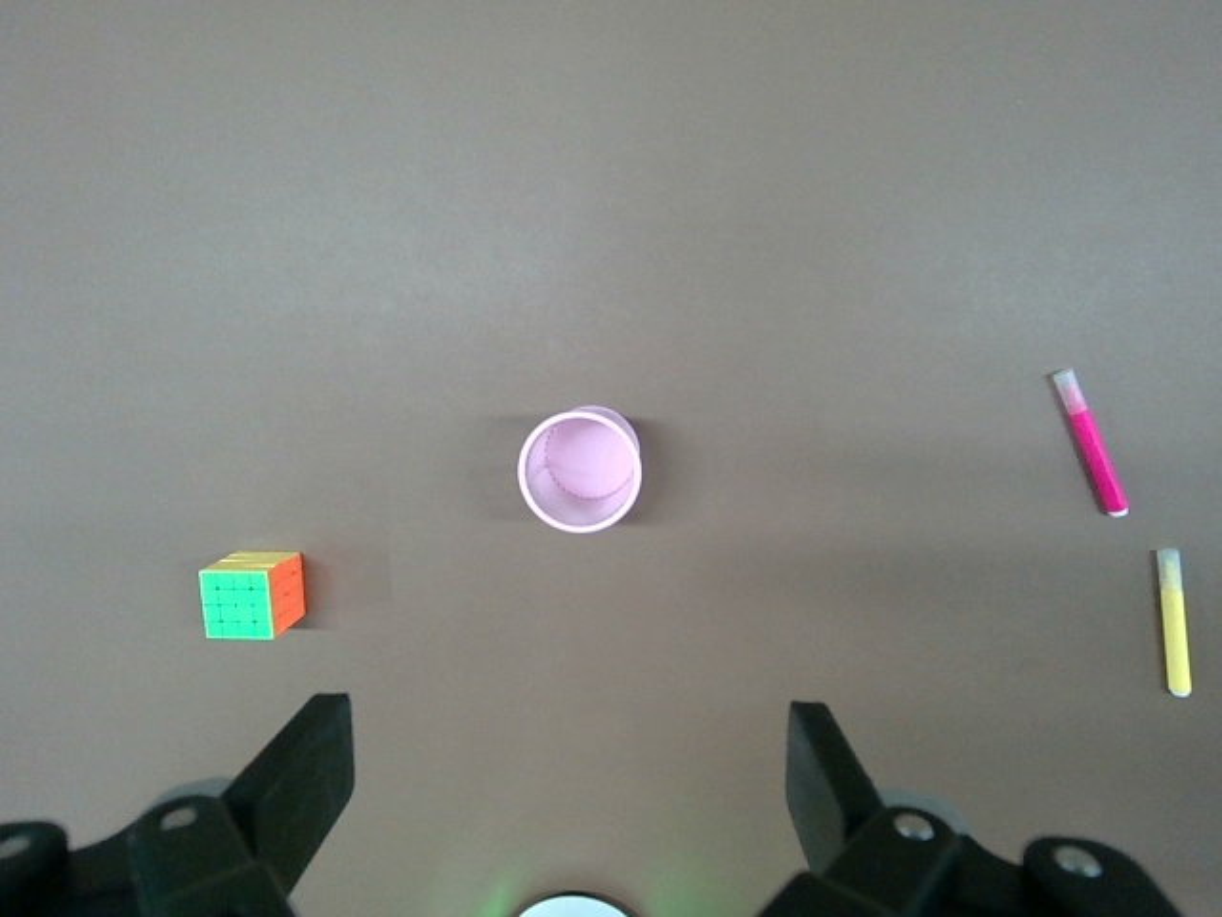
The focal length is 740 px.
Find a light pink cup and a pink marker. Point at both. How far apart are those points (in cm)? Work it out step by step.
Light pink cup: pixel (579, 463), depth ≈ 63.2 cm
Pink marker: pixel (1093, 447), depth ≈ 60.5 cm
Gap across the image ≈ 42.5 cm
Depth gap = 63.2 - 60.5 = 2.7 cm
Total distance = √(gap across the image² + depth gap²) = √(42.5² + 2.7²) = 42.6 cm
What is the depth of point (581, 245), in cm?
61.1
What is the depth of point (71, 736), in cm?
70.8
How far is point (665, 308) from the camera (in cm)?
61.5
